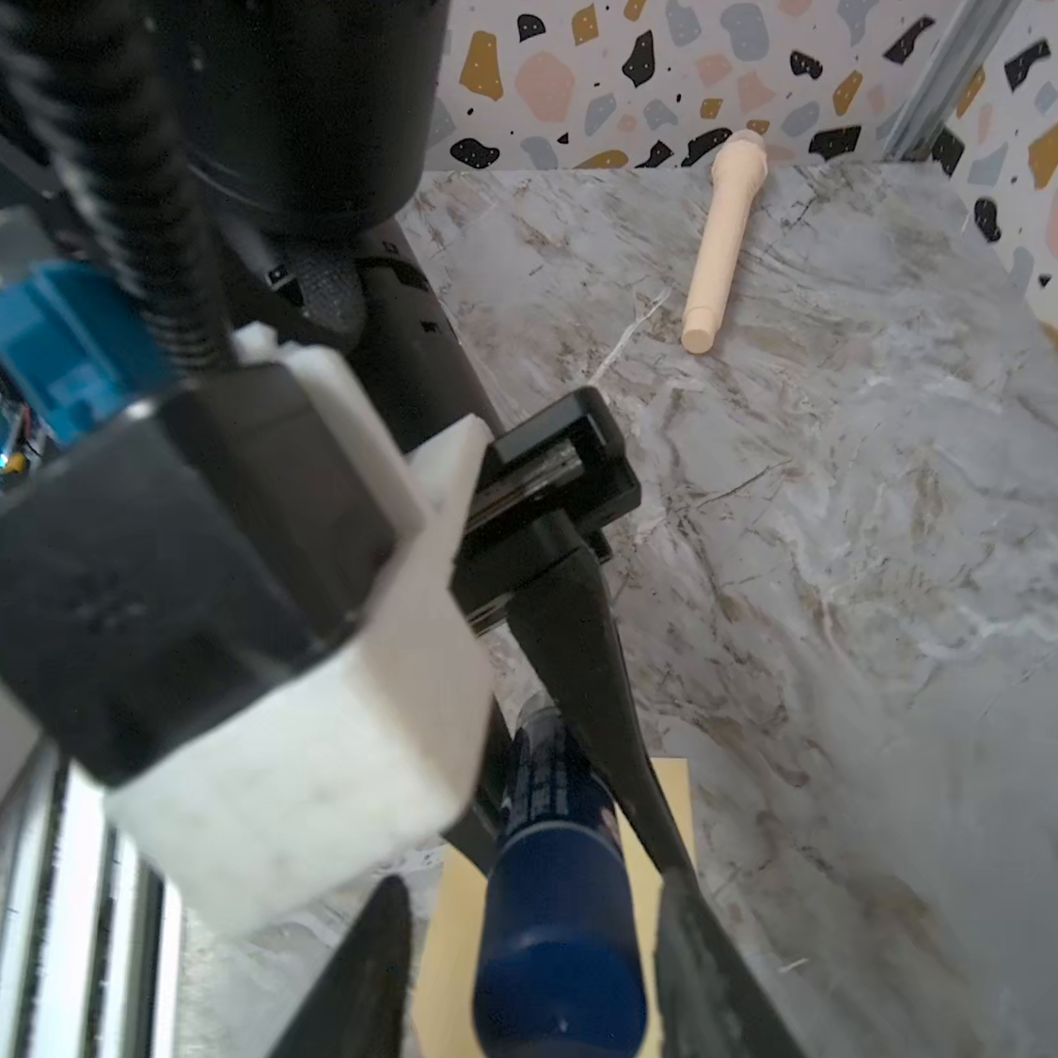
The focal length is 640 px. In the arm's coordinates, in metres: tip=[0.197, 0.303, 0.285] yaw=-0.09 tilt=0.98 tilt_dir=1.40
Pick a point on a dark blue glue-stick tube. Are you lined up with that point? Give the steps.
Dark blue glue-stick tube: pixel (558, 984)
Going straight down, the gripper lands at: (527, 906)
Error right in the image ≈ 0.005 m
Error up in the image ≈ -0.010 m
Image right, in the arm's axes = (cos(yaw), sin(yaw)) = (cos(-0.09), sin(-0.09)) = (0.996, -0.090)
Image up, in the arm's axes = (-sin(yaw), cos(yaw)) = (0.090, 0.996)
Move = error right × image right + error up × image up = 0.005 × (0.996, -0.090) + (-0.010) × (0.090, 0.996) = (0.004, -0.010) m
Goal = tip + move = (0.197, 0.303) + (0.004, -0.010) = (0.201, 0.293) m
Distance to move = √(0.004² + (-0.010)²) = 0.011 m
Lined up (within 0.02 m)? 0.011 < 0.02, so yes
